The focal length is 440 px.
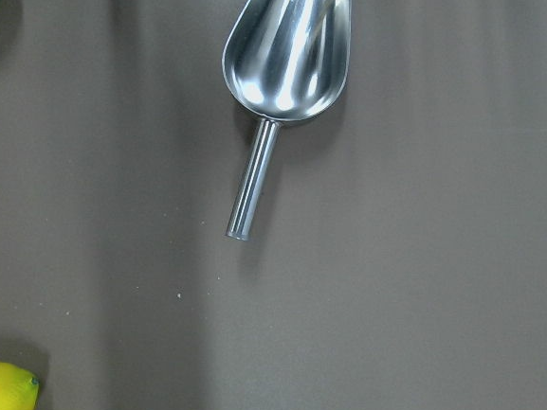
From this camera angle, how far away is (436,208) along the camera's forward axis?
0.387m

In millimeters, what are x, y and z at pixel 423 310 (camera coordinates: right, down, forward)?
(133, 93, 387)

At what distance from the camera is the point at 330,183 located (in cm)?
38.7

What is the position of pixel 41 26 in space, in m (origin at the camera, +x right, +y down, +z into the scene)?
(-0.204, -0.157, 0.387)

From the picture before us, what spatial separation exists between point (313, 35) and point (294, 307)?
0.766ft

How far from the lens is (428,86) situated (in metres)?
0.389

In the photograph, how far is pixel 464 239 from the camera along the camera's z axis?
0.387m

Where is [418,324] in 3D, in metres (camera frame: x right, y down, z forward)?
(0.128, 0.106, 0.386)

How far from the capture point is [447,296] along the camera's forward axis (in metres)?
0.387

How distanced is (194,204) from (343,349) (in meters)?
0.184

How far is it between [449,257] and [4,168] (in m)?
0.400

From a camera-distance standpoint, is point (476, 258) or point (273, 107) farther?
point (476, 258)

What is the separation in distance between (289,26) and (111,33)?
6.18 inches

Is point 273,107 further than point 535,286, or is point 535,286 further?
point 535,286

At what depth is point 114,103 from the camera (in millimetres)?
386

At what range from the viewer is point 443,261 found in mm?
387

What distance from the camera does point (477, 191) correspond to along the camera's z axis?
1.272 ft

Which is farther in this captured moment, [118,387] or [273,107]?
[118,387]

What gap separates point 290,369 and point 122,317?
0.506 ft

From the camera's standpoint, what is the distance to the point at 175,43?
0.388 m

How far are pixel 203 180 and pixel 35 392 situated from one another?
0.222 meters
